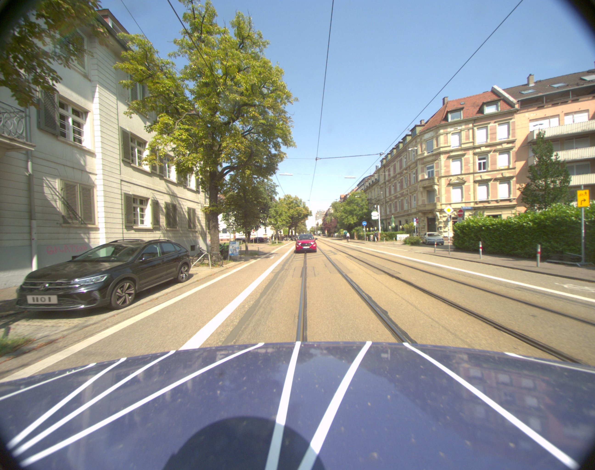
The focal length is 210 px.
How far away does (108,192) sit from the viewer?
9.74 m

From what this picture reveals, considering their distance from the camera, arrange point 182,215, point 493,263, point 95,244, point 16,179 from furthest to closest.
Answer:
point 182,215 > point 493,263 > point 95,244 > point 16,179

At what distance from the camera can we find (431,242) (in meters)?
23.6

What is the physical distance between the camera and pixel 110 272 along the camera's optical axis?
4.75m

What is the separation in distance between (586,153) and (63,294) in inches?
1589

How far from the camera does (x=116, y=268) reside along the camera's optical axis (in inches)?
195

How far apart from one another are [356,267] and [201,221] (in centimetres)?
1399

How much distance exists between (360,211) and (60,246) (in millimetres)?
47438

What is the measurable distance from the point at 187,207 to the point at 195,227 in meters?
1.85

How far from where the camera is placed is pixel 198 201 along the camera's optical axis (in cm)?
1783

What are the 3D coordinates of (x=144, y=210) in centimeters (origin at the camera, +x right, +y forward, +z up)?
(-890, 1210, 158)

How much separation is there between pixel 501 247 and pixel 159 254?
16.3 meters

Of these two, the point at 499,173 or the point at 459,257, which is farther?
the point at 499,173

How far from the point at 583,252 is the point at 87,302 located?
15.7m

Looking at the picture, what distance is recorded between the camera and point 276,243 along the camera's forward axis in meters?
38.0

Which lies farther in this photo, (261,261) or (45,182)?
(261,261)

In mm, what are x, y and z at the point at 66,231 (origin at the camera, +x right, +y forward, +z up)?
(-9072, 8153, 225)

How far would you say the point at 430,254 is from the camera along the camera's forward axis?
51.3 ft

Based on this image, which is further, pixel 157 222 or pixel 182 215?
pixel 182 215

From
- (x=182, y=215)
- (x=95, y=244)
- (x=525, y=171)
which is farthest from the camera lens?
(x=525, y=171)

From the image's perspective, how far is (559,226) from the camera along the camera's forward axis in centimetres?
877

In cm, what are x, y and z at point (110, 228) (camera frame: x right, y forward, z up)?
(-877, 971, 40)

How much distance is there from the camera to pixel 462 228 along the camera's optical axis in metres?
14.5
